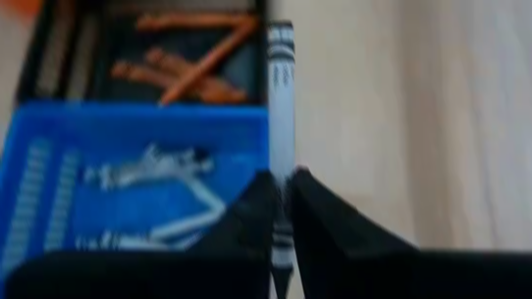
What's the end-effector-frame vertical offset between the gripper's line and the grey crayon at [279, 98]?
30 mm up
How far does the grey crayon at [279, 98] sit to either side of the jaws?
2 mm to the left
